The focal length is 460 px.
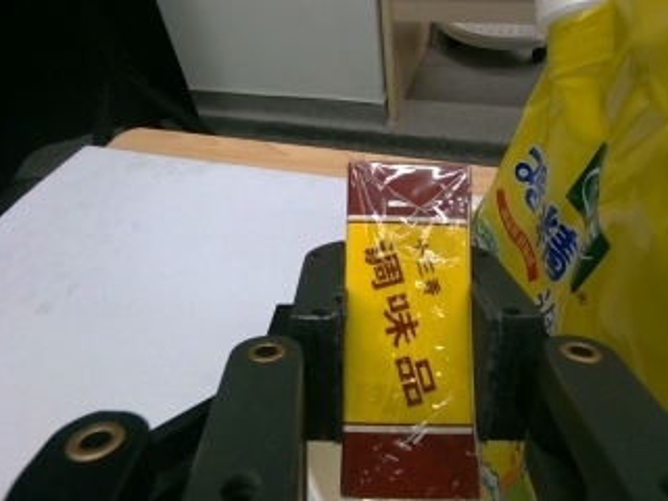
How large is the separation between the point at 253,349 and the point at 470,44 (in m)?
1.93

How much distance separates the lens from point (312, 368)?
3.06 inches

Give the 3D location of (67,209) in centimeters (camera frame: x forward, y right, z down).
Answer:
(41.5, -23.7, -3.6)

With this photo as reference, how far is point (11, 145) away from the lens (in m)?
1.32

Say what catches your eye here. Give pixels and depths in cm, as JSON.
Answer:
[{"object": "box", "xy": [406, 303], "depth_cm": 8.9}]

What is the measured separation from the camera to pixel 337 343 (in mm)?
77

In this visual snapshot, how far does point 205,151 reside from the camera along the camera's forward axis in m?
0.47

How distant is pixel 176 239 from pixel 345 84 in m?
1.19

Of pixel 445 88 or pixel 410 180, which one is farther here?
pixel 445 88

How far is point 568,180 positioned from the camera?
0.12 meters

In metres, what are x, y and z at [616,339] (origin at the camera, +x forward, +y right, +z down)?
(0.093, 0.060, 0.019)

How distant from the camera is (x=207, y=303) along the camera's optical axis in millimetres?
322

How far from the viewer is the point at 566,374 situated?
62 millimetres

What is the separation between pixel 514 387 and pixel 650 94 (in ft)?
0.20

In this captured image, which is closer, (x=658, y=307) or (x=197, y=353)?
(x=658, y=307)

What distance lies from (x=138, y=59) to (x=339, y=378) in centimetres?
144.3

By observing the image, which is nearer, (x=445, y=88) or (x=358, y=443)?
(x=358, y=443)

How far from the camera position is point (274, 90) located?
5.007 ft
